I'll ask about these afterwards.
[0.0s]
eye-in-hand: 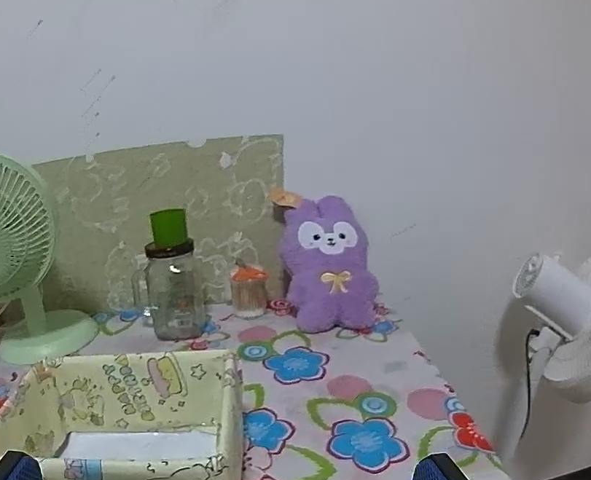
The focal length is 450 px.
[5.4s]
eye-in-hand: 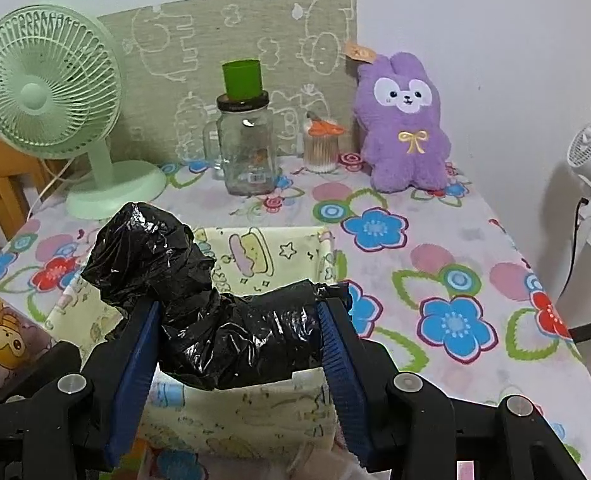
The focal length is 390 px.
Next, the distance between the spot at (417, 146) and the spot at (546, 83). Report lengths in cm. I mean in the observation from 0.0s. Roughly 33.3 cm.
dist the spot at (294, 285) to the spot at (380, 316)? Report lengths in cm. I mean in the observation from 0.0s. I get 14.8 cm.
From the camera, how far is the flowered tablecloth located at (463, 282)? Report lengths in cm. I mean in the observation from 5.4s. Looks like 39.0 cm.
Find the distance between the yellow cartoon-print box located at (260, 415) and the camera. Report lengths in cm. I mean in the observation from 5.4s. The camera is 20.2 cm from the yellow cartoon-print box located at (260, 415).
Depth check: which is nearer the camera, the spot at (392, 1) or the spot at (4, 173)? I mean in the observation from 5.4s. The spot at (392, 1) is nearer.
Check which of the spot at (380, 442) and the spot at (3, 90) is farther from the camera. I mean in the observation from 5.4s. I think the spot at (3, 90).
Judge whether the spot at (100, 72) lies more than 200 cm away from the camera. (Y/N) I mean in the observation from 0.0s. N
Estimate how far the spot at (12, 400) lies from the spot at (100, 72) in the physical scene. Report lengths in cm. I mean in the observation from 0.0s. 55.5 cm
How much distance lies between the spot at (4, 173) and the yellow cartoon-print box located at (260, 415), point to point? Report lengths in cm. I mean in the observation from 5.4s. Looks like 75.2 cm.
